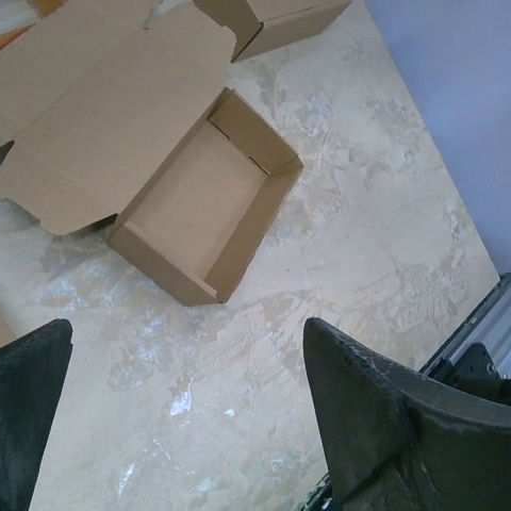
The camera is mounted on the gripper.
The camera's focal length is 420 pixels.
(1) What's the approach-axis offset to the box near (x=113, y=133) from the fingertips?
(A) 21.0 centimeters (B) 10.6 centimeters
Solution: A
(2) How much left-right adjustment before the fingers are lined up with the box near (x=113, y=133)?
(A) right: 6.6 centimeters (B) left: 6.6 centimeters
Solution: B
